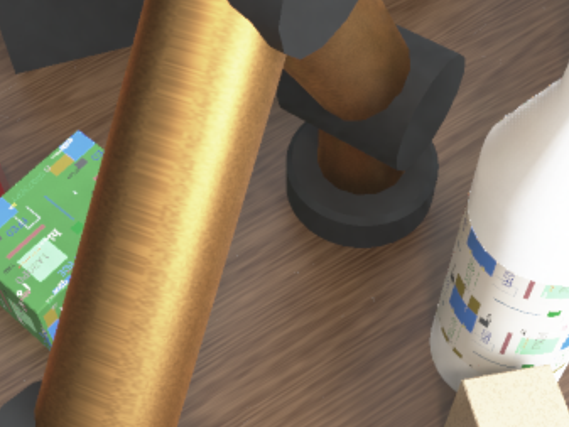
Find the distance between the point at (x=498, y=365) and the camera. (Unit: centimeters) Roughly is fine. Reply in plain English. Its depth is about 55 centimeters.
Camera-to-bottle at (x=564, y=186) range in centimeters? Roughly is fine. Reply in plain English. The depth is 42 centimeters.
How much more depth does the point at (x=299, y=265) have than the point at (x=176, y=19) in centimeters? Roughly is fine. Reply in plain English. Depth difference is 30 centimeters.
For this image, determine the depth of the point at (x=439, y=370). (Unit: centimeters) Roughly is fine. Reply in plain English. The camera is 60 centimeters from the point at (x=439, y=370).
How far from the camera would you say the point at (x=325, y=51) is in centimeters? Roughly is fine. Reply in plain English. Looks like 43 centimeters.
